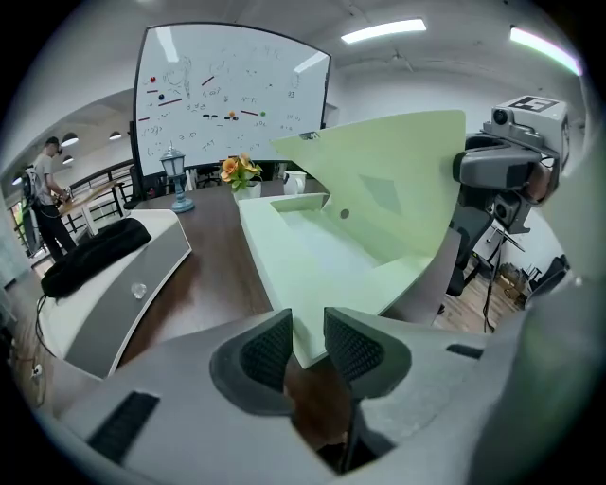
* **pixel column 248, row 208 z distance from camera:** 9.9 in
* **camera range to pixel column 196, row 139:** 22.4 in
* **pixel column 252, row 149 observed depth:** 30.4 in
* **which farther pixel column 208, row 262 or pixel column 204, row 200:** pixel column 204, row 200
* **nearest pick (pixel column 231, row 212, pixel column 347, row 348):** pixel column 347, row 348
